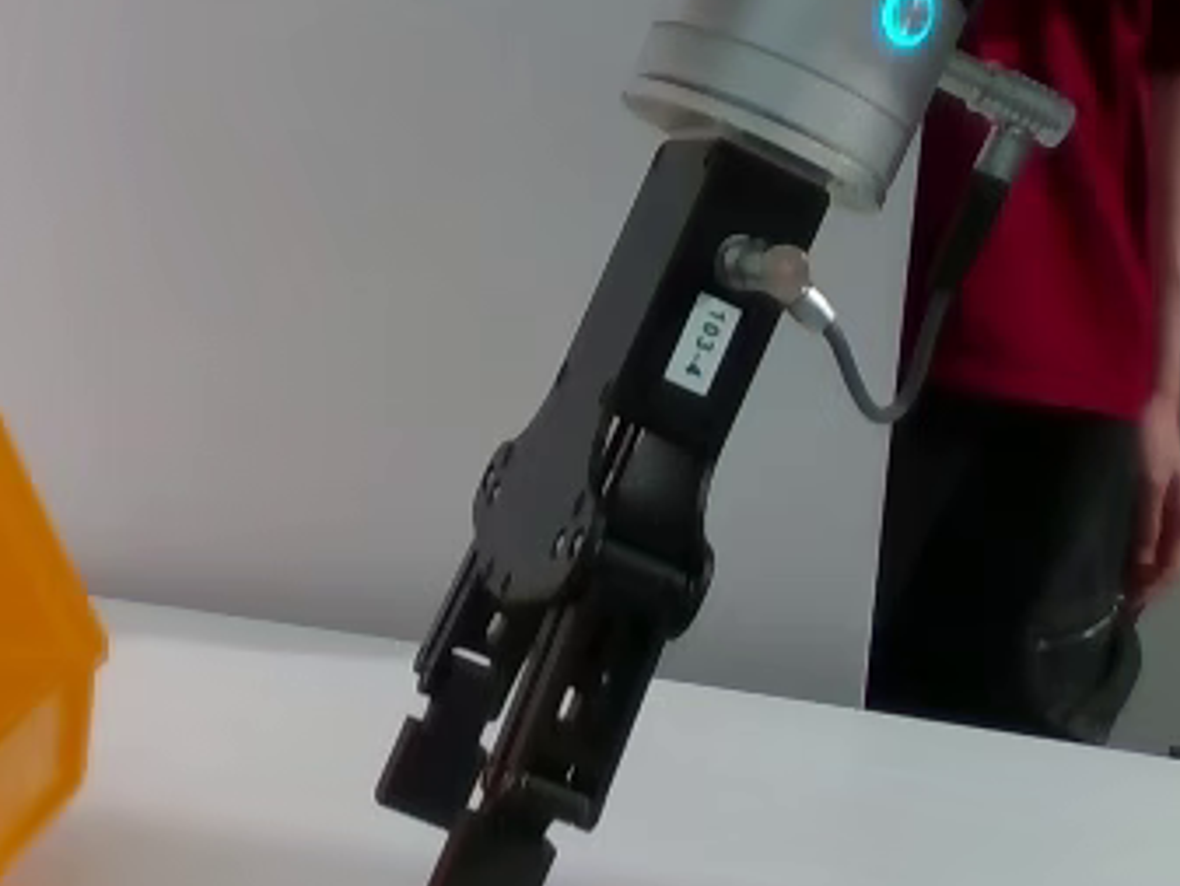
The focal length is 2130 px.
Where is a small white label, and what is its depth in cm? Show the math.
Pixel: (705, 344)
Opposite edges: (686, 386), (721, 302)
Size in pixels = √((721 − 686)² + (386 − 302)²) = 91 px
True size ≈ 1.9 cm
Depth = focal length × true size / size in pixels = 2130 × 1.9 / 91 = 44.5 cm
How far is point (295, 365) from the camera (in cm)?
84.9
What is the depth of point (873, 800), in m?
0.685
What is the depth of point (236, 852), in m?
0.595
